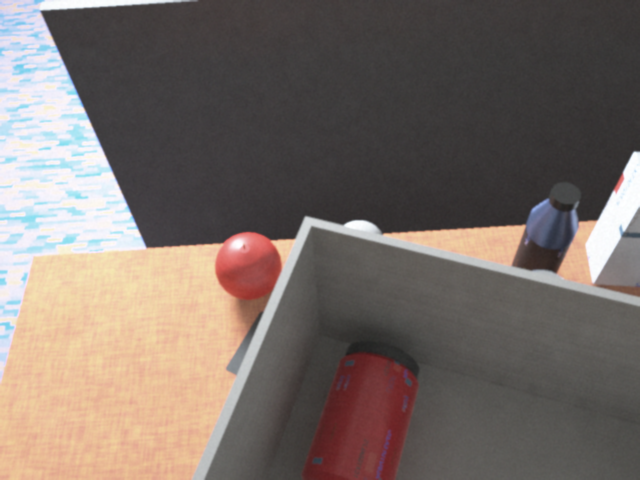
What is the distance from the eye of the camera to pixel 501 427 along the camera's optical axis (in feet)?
2.258

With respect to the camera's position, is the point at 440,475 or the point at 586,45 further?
the point at 586,45

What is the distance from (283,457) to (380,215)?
2.559 feet

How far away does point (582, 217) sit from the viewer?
1427 mm

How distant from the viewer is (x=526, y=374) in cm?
67.5

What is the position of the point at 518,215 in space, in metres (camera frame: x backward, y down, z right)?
(-1.409, -0.054, 0.438)

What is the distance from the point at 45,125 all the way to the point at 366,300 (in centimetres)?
184.6

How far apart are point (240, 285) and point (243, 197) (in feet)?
1.927

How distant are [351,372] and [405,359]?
58mm

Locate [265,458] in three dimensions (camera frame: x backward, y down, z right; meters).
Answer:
(-0.635, 0.217, -0.054)

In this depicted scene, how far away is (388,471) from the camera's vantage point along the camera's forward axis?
59.9cm

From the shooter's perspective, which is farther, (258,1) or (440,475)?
(258,1)

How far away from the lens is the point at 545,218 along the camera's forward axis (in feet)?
2.268

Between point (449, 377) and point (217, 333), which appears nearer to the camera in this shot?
point (449, 377)

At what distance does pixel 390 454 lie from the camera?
60.5cm

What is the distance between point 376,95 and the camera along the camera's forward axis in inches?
43.62

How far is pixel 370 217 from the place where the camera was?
1.388 m
